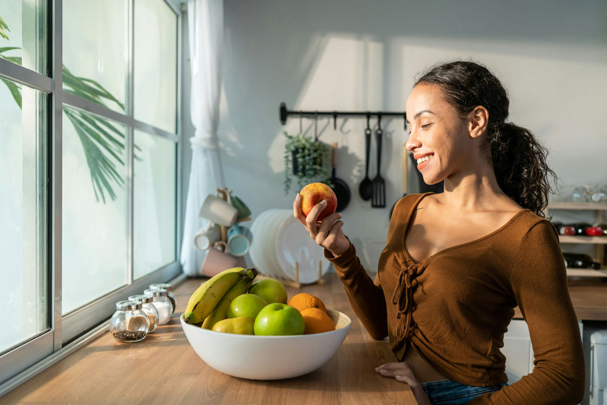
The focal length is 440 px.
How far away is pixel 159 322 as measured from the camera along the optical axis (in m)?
1.19

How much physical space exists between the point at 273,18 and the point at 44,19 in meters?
1.42

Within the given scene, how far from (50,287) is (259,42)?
5.44 ft

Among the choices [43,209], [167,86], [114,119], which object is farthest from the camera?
[167,86]

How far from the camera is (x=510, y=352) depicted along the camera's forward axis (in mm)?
1694

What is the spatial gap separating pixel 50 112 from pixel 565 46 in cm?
233

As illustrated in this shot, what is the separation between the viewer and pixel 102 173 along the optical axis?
4.56ft

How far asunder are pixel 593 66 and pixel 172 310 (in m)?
2.30

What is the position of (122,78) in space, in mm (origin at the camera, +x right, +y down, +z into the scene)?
(-641, -437, 1542)

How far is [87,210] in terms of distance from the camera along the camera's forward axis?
4.22ft

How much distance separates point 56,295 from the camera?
1.03m

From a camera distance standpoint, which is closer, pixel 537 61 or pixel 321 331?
pixel 321 331

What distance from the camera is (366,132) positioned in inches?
87.9

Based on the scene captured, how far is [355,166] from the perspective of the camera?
7.48 feet

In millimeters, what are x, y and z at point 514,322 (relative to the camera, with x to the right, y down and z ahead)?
(820, 467, 1696)

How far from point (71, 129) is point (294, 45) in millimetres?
1365

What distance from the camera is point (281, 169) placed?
228cm

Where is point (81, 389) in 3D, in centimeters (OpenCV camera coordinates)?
(-41, 34, 81)

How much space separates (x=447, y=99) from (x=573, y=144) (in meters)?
1.66

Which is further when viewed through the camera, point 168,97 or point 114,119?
point 168,97

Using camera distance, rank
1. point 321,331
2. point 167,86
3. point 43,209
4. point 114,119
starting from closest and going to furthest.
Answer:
point 321,331 < point 43,209 < point 114,119 < point 167,86

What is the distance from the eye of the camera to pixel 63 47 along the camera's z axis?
1141 mm
